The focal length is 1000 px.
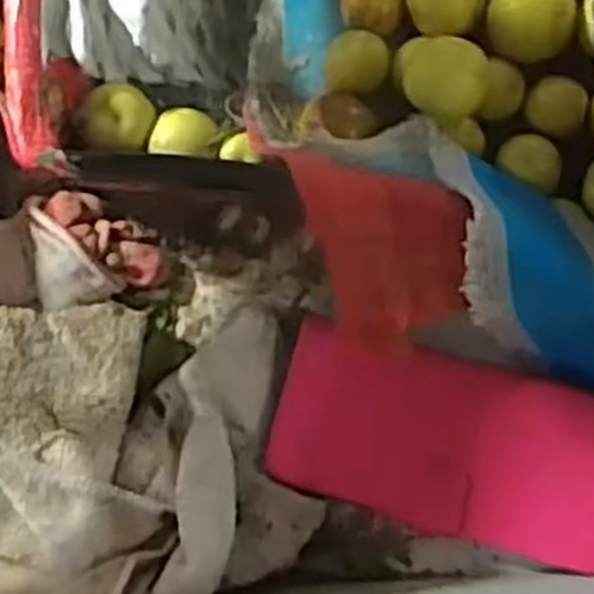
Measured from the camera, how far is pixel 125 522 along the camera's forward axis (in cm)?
47.1

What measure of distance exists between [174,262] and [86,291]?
0.049m

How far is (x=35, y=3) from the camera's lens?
1.547 ft

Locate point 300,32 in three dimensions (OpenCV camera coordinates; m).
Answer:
(0.002, -0.143, 0.529)

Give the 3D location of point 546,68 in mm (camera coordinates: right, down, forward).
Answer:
(123, -113, 481)

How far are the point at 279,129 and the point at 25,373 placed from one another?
17.4 centimetres

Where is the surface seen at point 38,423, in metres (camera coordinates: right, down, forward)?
(-0.122, 0.058, 0.480)

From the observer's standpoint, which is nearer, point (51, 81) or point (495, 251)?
point (495, 251)

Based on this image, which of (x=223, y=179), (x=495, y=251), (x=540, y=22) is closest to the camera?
(x=495, y=251)

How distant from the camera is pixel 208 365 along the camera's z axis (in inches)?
20.04

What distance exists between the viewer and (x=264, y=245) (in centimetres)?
52.7

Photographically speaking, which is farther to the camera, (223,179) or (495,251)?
(223,179)

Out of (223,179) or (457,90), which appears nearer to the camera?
(457,90)

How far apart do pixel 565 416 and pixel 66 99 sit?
0.962 feet

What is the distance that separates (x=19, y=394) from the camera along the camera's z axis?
0.478m

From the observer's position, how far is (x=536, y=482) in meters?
0.486

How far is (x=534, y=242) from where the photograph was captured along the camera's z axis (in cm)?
46.5

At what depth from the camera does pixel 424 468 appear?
495 mm

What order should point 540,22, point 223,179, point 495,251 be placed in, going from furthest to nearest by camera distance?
point 223,179
point 540,22
point 495,251

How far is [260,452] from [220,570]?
0.061 metres

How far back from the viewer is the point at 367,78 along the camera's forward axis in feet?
1.609

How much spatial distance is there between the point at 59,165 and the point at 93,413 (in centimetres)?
11.8
